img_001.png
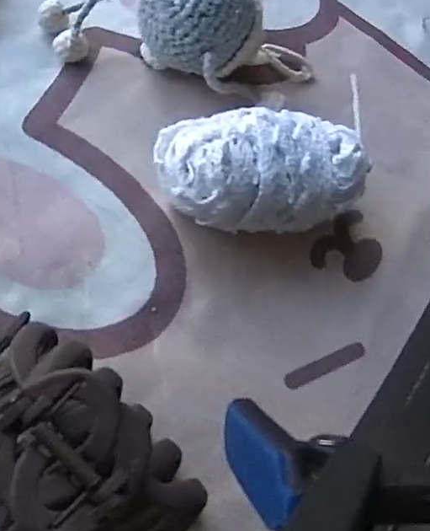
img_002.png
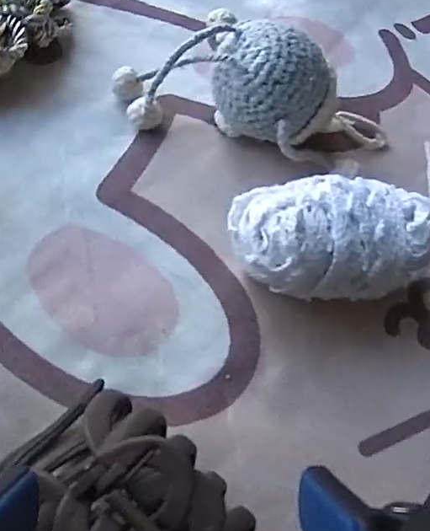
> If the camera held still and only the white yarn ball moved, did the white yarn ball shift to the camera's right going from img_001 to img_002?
yes
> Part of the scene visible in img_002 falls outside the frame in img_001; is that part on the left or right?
left
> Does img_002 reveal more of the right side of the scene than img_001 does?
no
